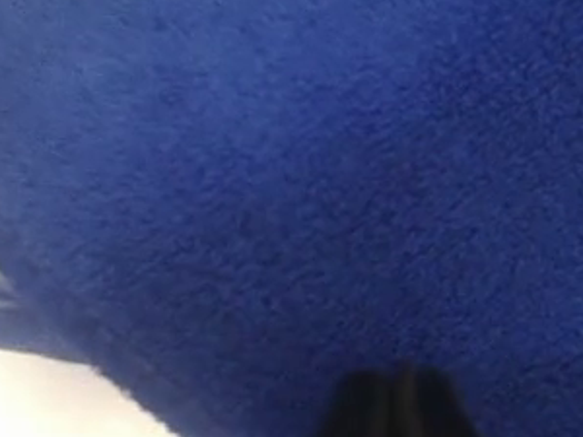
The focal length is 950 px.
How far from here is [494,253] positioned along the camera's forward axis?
12.9 centimetres

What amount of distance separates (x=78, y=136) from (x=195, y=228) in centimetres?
2.0

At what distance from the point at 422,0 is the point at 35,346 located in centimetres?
7.9

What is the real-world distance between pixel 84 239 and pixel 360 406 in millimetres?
49

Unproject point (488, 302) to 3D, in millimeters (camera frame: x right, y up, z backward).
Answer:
(27, -11, -129)

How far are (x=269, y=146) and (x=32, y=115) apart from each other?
3.2 centimetres

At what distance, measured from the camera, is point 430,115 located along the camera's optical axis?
0.426ft

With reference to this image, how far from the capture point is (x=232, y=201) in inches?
5.17

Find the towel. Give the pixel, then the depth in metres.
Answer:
(539, 55), 0.129 metres

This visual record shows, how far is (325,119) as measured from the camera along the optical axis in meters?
0.131

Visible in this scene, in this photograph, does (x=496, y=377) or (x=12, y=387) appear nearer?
(x=496, y=377)

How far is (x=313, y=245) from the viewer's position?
0.131m

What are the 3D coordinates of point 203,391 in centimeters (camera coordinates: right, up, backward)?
(-1.2, -2.4, -13.3)

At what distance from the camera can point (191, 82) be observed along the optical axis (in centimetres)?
13.2

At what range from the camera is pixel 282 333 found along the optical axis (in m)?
0.131

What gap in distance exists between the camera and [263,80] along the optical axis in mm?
131
